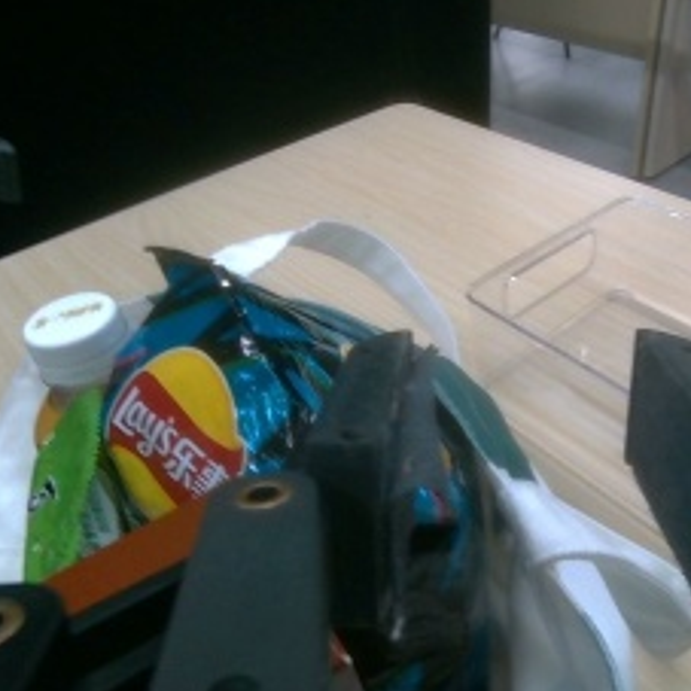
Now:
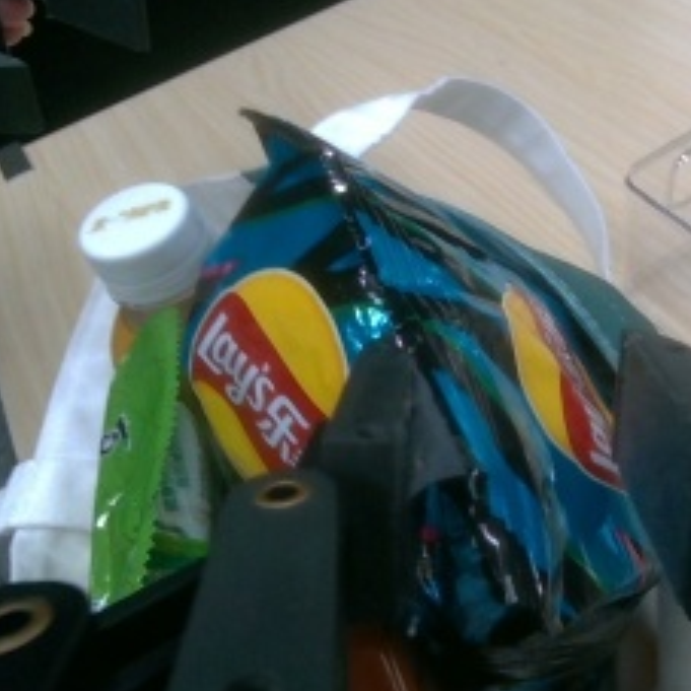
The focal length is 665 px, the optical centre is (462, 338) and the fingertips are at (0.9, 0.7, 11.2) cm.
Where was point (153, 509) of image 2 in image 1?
[78, 551]
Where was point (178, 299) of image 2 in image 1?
[98, 383]
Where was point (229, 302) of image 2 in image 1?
[141, 378]
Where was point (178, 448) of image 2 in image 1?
[96, 503]
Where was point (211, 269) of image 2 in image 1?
[125, 358]
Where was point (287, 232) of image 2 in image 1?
[187, 323]
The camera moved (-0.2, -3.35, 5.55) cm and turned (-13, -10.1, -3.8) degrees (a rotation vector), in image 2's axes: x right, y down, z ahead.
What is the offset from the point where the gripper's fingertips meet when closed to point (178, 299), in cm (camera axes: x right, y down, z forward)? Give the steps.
Same point in image 1: (98, 383)
Lens distortion: small
Without the rotation = (98, 383) rotated by (13, 10.1, 3.8) degrees = (238, 214)
Parallax in y = 214 - 299 = -85 px
Pixels from centre = 214 - 338 = -124 px
Depth = (focal length * move down - pixels from centre * move ahead) / parallax = (665 * (-3.35) - (-124) * 5.55) / (-85) = (-2227.75 - (-688.2)) / (-85) = -1539.55 / (-85) = 18.1 cm
Right of the camera = (x - centre x) * depth / focal length = (178 - 462) * 18.1 / 665 = -7.7 cm
Down from the camera = (y - centre y) * depth / focal length = (299 - 338) * 18.1 / 665 = -1.1 cm
Offset = (right, down, depth) - fingertips = (-7.7, -1.1, 18.1) - (0.9, 0.7, 11.2) = (-8.6, -1.8, 6.9) cm
Would closing now pinch that exact spot? no
